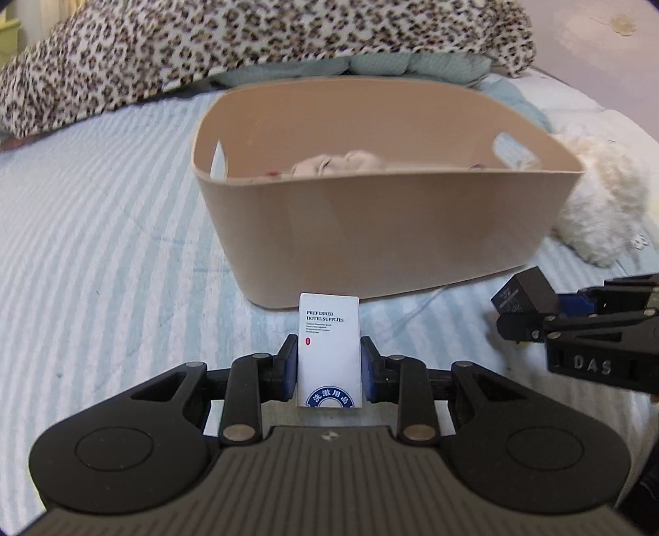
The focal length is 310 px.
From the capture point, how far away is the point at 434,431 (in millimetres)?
59

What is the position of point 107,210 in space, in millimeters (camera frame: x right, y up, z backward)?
(-254, 66, -279)

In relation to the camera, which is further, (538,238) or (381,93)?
(381,93)

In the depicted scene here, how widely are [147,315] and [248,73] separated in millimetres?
554

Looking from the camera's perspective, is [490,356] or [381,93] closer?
[490,356]

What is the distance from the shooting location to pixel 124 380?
0.554 ft

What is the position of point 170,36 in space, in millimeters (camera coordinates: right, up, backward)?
(-316, 455, -414)

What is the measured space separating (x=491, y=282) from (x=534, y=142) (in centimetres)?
15.0

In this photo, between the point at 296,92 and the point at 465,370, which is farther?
the point at 296,92

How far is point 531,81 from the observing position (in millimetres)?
608

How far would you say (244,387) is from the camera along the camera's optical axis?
0.260 ft

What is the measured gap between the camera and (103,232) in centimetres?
25.6

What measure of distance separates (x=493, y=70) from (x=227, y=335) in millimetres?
919

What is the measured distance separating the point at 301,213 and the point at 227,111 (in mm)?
174

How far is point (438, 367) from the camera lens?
0.640 feet

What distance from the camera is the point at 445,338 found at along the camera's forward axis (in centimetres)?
21.1

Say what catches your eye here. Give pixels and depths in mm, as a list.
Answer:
- blue striped sheet [103,230]: 258 mm
- beige basket [382,230]: 166 mm
- black box [523,295]: 171 mm

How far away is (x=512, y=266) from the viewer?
0.245 metres
